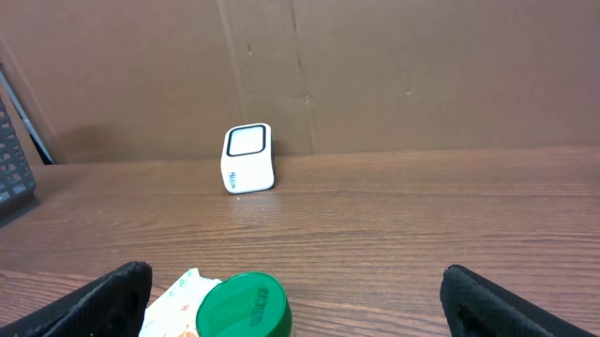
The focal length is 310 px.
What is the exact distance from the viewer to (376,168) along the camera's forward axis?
55.1cm

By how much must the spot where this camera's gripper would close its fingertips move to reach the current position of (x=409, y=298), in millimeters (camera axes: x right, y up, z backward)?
(110, -94, -201)

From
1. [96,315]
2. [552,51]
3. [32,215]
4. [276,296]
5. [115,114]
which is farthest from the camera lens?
[115,114]

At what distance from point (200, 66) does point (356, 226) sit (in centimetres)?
47.1

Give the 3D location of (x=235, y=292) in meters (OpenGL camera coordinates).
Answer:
(-0.046, -0.094, -0.227)

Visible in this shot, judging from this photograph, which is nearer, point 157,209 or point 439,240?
point 439,240

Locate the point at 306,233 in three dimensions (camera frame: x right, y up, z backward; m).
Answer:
(0.012, -0.090, -0.412)

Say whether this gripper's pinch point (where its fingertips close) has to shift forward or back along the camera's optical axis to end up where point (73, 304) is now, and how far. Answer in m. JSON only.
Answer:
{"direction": "back", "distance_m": 0.029}

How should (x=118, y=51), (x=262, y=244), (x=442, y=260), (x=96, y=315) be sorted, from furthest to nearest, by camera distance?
(x=118, y=51)
(x=262, y=244)
(x=442, y=260)
(x=96, y=315)

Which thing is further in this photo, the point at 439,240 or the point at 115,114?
the point at 115,114

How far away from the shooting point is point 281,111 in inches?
25.11

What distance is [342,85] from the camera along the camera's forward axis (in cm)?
57.9

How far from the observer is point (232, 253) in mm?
399

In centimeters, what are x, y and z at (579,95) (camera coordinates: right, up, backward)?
(45.2, 11.5, -48.2)

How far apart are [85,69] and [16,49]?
21.0cm

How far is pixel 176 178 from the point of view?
0.653 meters

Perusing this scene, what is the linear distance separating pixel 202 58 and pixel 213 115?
124mm

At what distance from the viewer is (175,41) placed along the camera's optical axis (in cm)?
63.3

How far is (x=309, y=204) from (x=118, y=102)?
1.908ft

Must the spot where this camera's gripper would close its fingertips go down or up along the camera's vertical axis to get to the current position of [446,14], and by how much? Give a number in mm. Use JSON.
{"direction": "up", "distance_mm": 279}

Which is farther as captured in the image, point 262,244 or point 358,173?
point 358,173

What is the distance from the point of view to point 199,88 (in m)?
0.668

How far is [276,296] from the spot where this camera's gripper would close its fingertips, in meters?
0.138

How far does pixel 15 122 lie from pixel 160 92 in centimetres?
54.0

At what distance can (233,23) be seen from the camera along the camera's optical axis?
58.3cm

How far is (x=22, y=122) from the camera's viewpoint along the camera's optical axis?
2.918 feet

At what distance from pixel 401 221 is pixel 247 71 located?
0.418 meters
